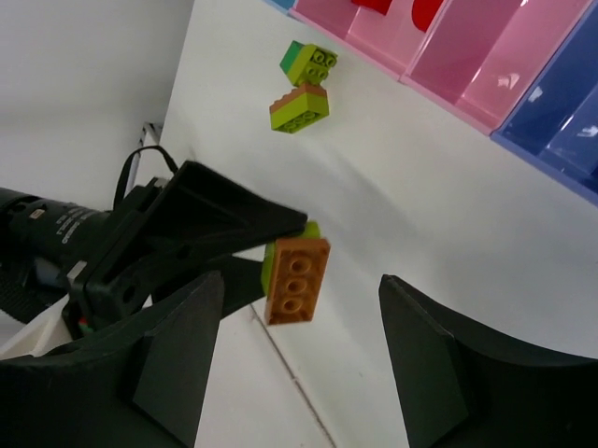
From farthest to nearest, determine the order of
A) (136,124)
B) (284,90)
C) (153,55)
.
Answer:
(136,124) > (153,55) > (284,90)

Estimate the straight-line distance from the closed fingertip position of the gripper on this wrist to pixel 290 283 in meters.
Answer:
0.078

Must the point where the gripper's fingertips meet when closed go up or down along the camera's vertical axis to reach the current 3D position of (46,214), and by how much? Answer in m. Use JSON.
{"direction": "up", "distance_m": 0.029}

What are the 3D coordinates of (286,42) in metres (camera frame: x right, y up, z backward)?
(-0.024, 0.227, -0.445)

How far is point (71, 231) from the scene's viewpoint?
0.618 feet

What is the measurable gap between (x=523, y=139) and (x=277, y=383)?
389 mm

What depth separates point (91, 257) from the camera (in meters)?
0.164

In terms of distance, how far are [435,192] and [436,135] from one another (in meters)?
0.047

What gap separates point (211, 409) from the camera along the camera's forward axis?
1.954 ft

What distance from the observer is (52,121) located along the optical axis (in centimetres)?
73.4

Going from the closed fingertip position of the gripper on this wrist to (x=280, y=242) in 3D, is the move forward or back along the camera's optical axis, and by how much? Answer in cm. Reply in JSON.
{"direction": "forward", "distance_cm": 6.6}

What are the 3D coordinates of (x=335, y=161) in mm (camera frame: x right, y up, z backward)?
(32, 70, -388)

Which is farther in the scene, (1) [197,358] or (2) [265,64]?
(2) [265,64]

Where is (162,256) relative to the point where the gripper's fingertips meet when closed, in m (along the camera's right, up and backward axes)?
(-0.064, 0.009, -0.021)

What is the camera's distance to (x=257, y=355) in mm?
492

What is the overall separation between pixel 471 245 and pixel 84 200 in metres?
0.898

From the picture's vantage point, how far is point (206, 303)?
12.4 cm

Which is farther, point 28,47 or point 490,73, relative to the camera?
point 28,47

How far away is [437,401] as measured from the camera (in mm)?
85

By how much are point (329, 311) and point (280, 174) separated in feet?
0.584

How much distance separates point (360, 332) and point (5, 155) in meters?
0.789

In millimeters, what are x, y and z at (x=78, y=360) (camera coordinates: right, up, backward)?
(-38, -22, -61)

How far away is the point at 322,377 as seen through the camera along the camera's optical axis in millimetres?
408

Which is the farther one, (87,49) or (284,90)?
(87,49)

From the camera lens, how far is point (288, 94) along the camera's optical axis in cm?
39.7

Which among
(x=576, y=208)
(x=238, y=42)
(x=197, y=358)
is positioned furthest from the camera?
(x=238, y=42)

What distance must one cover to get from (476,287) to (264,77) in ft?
1.199
